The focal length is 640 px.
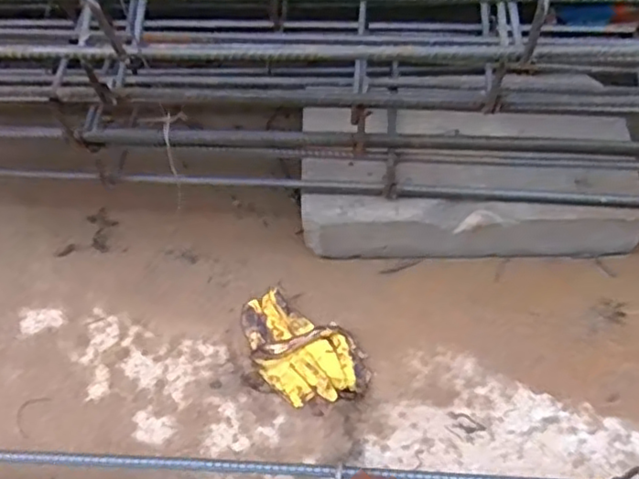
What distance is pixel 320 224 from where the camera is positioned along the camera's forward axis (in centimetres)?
63.6

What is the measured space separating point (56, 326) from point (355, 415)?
31.7cm

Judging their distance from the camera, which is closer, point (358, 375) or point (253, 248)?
point (358, 375)

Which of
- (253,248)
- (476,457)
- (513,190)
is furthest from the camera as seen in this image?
(253,248)

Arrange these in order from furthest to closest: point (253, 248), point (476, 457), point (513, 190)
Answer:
1. point (253, 248)
2. point (513, 190)
3. point (476, 457)

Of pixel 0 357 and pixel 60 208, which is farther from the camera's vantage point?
pixel 60 208

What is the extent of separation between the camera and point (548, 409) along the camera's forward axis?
23.19 inches

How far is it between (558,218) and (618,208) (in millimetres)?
56

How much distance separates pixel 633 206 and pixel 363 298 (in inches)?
10.84

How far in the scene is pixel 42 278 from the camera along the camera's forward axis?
68.9 centimetres

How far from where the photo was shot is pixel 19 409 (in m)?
0.606

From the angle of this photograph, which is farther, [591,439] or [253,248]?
[253,248]

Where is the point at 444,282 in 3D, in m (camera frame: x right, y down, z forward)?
(0.130, 0.044, 0.670)

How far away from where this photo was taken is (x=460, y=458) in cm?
56.8

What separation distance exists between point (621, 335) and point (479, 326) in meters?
0.135

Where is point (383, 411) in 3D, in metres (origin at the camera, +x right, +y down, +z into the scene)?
(0.059, 0.160, 0.595)

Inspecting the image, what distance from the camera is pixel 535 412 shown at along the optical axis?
1.931 feet

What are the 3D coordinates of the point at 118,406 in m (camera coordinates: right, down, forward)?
(-0.189, 0.158, 0.606)

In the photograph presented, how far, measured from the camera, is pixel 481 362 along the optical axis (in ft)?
2.033

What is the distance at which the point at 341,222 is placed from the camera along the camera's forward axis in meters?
0.630

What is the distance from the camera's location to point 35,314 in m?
0.664

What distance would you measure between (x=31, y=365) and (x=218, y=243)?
0.729ft

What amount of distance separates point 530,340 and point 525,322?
2.0 centimetres
